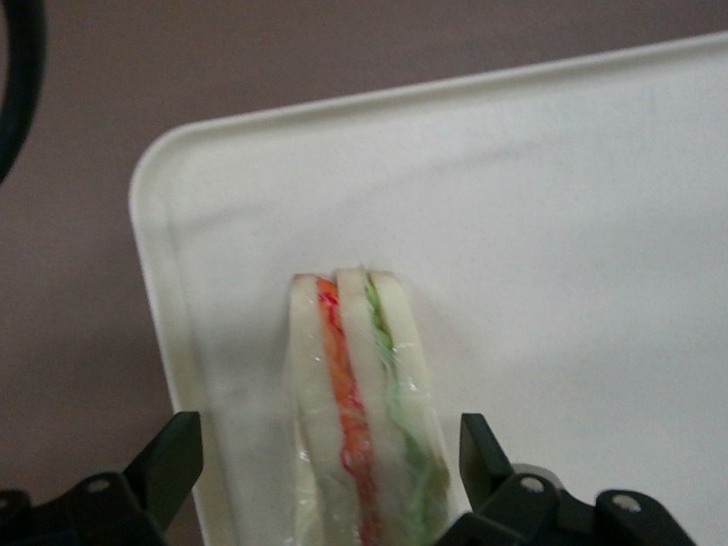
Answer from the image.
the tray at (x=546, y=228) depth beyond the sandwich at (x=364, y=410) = 4.1 cm
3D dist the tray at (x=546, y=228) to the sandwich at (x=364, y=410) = 11.4 cm
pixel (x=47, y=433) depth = 20.8 cm
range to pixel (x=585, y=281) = 19.9 cm
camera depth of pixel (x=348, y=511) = 14.8 cm
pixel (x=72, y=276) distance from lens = 20.1 cm
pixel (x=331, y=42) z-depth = 19.1 cm
